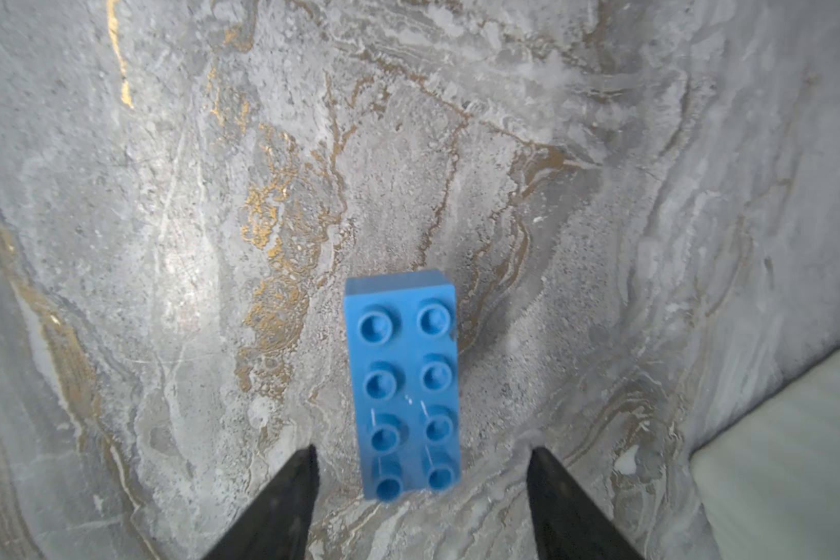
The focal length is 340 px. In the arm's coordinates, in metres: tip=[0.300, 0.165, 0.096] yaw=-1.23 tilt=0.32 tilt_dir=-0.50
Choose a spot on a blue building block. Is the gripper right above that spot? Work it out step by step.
Blue building block: pixel (405, 383)
Going straight down, the gripper lands at: (419, 444)
Error right in the picture ≈ -0.004 m
Error up in the picture ≈ 0.018 m
Picture right, in the arm's axes = (cos(yaw), sin(yaw)) = (cos(-1.23), sin(-1.23)) = (0.334, -0.942)
Picture up, in the arm's axes = (-sin(yaw), cos(yaw)) = (0.942, 0.334)
Move = error right * picture right + error up * picture up = -0.004 * (0.334, -0.942) + 0.018 * (0.942, 0.334) = (0.016, 0.010) m
New position = tip + move = (0.300, 0.165) + (0.016, 0.010) = (0.316, 0.175) m
Distance to move = sqrt(0.016^2 + 0.010^2) = 0.019 m
Lined up (within 0.02 m)? 0.019 < 0.02, so yes
